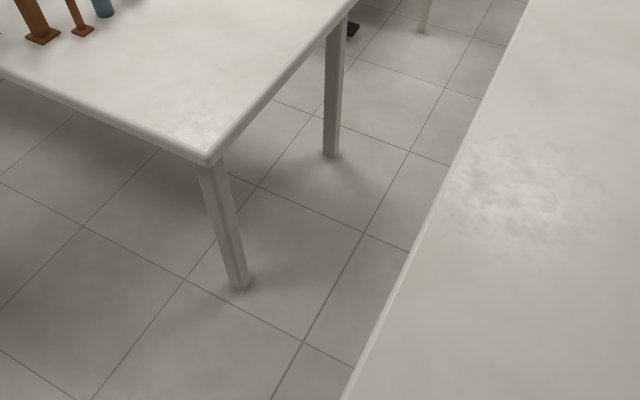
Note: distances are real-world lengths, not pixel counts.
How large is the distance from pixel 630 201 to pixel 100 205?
71.64 inches

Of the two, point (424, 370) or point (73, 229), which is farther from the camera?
point (73, 229)

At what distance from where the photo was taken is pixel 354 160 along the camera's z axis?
210.6 centimetres

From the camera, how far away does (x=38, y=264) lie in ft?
5.807

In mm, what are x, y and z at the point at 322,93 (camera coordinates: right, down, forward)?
(13, -535, 2371)

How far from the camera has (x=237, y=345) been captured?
1.598m

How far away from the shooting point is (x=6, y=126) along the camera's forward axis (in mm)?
2198

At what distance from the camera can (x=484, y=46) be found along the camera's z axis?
262.6 cm

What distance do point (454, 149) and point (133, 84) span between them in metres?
1.446

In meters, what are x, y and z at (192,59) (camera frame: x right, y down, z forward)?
(-0.344, -0.380, 1.274)

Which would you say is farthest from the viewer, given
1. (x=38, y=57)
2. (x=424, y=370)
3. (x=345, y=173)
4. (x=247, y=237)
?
(x=345, y=173)

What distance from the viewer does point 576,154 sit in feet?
3.077

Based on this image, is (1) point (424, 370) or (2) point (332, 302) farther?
(2) point (332, 302)

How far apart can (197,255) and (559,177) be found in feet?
4.324

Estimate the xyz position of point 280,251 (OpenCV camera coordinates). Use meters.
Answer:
(-0.152, 0.199, 1.820)

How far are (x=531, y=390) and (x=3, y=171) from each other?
2.192 metres

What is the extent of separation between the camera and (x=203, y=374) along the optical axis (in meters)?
1.539

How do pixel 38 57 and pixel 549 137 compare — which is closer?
pixel 549 137

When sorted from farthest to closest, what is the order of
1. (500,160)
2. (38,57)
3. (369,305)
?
(369,305) → (38,57) → (500,160)

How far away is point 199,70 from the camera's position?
124.7 centimetres

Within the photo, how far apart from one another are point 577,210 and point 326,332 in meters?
0.995

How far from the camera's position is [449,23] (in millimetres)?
2755

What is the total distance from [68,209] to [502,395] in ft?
5.948
